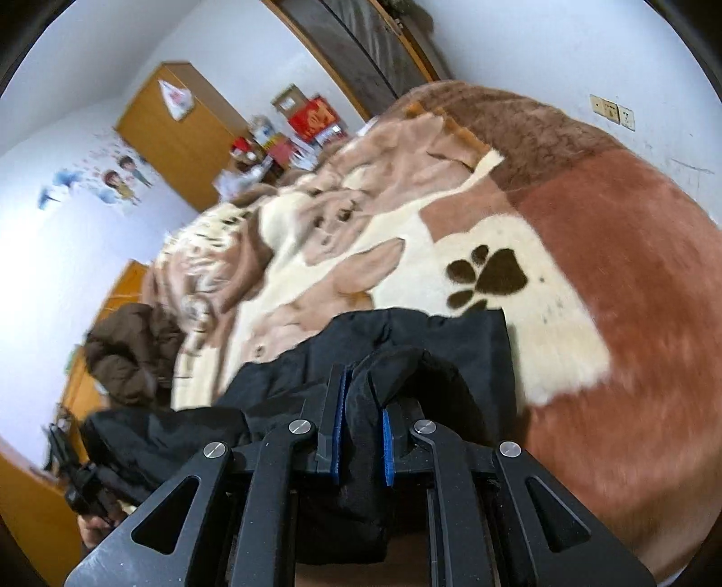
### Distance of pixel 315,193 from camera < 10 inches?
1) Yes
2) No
2)

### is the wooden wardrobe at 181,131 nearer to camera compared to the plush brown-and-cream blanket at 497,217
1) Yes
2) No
2)

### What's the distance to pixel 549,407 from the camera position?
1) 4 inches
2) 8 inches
2)

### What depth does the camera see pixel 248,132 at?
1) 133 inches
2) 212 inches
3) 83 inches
3)

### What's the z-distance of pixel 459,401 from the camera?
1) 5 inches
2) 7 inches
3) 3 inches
1)

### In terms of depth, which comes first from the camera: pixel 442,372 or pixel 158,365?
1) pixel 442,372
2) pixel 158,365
1)

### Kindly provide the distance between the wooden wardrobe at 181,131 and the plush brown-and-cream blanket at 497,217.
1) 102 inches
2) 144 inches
1)

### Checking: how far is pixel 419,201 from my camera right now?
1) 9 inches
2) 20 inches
2)

